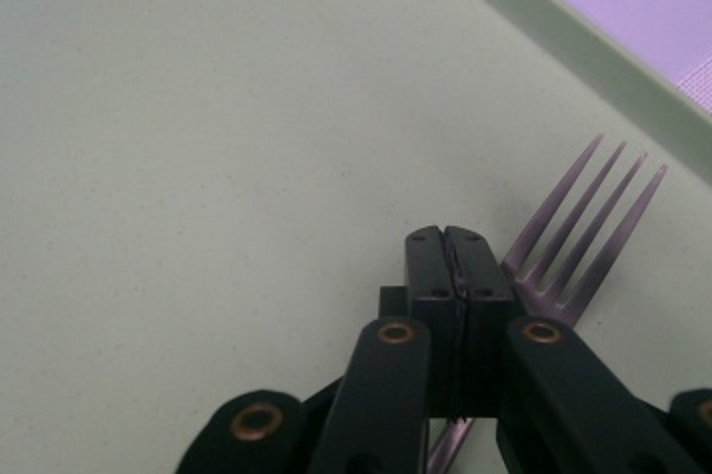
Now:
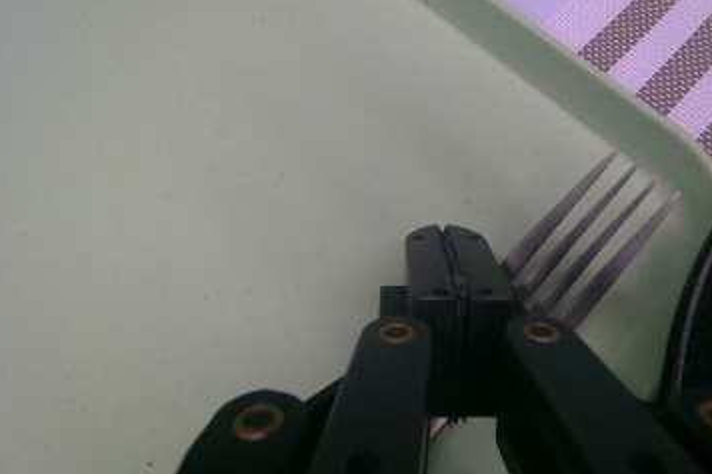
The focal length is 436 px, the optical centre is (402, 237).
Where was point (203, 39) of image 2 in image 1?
[330, 75]
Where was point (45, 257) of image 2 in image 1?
[175, 284]
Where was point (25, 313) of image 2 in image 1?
[156, 339]
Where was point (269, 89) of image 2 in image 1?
[395, 131]
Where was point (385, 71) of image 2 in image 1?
[512, 120]
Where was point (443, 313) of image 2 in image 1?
on the gripper
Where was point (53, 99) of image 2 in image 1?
[186, 126]
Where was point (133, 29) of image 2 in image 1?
[262, 61]
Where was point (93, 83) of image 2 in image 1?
[223, 113]
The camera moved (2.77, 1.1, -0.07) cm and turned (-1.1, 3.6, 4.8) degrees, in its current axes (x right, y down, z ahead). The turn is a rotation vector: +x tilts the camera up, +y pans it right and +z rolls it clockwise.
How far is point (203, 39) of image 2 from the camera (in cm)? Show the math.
In image 1: (330, 75)
Lens distortion: small
With the camera's turn undone = (330, 75) rotated by (1.1, -3.6, -4.8) degrees = (287, 71)
Disparity in x = 287 - 203 = 84 px
Pixels from centre = 287 - 402 = -115 px
Depth = (focal length · move right - pixels from centre · move ahead) / disparity = (436 · 2.77 - (-115) · (-0.07)) / 84 = (1207.72 - 8.05) / 84 = 1199.67 / 84 = 14.3 cm
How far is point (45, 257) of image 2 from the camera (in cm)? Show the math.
In image 1: (175, 284)
Lens distortion: small
With the camera's turn undone = (175, 284) rotated by (1.1, -3.6, -4.8) degrees = (144, 298)
Disparity in x = 144 - 45 = 99 px
Pixels from centre = 144 - 402 = -258 px
Depth = (focal length · move right - pixels from centre · move ahead) / disparity = (436 · 2.77 - (-258) · (-0.07)) / 99 = (1207.72 - 18.06) / 99 = 1189.66 / 99 = 12.0 cm
